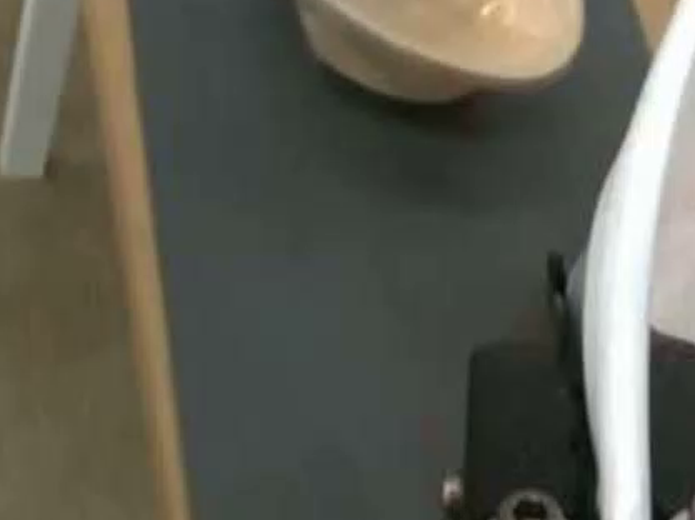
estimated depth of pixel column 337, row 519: 14.9 inches.
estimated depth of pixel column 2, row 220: 43.9 inches.
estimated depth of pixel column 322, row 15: 16.3 inches.
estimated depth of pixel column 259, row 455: 14.9 inches.
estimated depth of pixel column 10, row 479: 39.6 inches.
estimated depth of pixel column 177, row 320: 15.4 inches.
